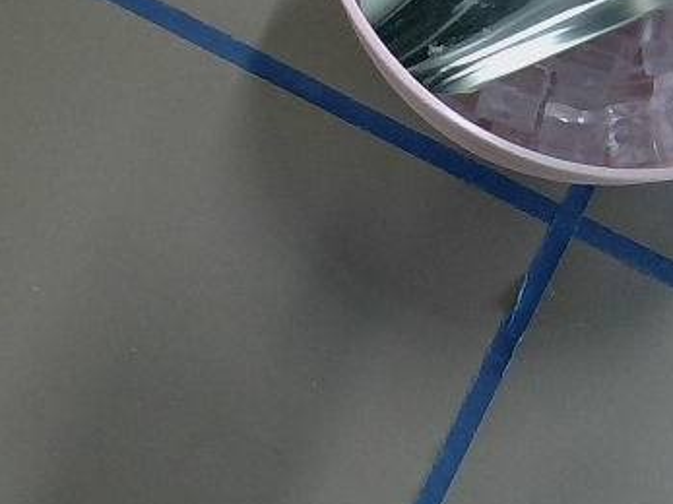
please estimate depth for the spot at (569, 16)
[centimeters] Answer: Maybe 30.2 cm.
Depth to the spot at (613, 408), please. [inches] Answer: About 14.0 in from the camera.
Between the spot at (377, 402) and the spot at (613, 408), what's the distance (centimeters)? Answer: Approximately 9.6 cm.
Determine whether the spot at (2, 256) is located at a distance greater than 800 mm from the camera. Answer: nope
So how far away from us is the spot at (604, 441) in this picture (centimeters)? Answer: Its depth is about 35.2 cm.
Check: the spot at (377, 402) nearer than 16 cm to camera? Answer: nope
